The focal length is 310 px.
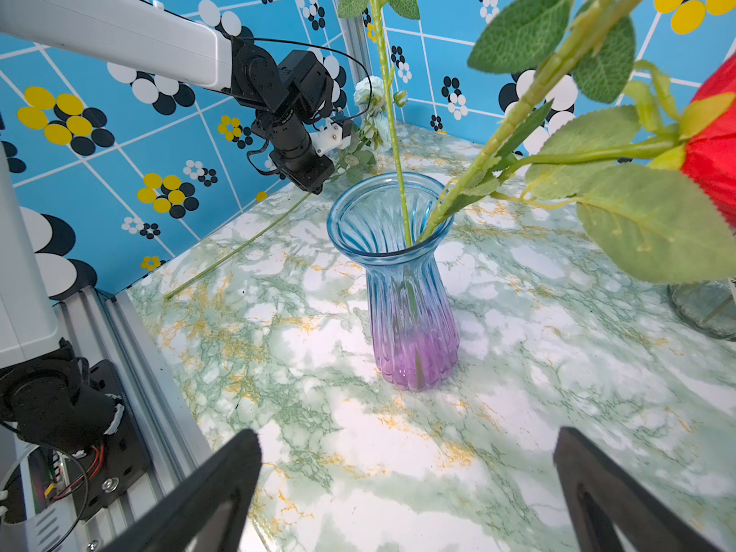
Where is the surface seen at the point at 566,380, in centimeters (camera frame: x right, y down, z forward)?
(23.0, 11.3, 33.8)

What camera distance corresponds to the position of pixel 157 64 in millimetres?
328

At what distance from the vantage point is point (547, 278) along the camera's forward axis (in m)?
0.43

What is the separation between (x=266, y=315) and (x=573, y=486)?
1.509 feet

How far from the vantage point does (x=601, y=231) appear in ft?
0.37

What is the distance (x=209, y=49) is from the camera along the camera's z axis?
0.35 m

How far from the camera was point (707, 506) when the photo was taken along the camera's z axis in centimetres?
24.7

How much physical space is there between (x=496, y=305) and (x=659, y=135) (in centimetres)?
32.5

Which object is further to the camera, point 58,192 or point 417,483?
point 58,192

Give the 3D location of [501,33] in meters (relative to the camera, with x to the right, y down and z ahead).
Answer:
(0.039, -0.067, 0.086)

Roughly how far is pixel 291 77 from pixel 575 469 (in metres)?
0.50

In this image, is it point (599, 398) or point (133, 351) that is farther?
point (133, 351)

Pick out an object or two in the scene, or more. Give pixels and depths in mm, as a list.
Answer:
- silver screw [108, 485]: 372 mm
- vase [411, 296]: 265 mm

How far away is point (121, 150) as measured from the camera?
1.914 ft

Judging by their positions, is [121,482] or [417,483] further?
[121,482]

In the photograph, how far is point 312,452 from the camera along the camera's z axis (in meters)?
0.35

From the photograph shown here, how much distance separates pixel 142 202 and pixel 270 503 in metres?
0.57

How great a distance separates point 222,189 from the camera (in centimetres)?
72.2
